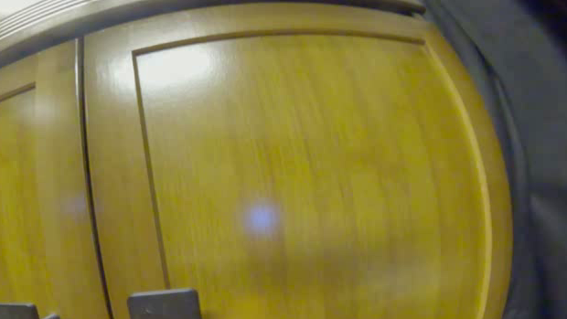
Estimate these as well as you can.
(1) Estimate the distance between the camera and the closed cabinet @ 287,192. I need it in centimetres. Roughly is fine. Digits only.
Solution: 15
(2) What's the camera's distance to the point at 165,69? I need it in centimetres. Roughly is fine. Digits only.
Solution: 15
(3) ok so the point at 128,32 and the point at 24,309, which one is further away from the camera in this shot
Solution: point at 128,32
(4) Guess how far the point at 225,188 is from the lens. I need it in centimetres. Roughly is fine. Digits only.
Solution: 14
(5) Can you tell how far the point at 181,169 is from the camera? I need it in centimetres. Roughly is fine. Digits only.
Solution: 14
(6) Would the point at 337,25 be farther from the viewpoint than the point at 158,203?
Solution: yes
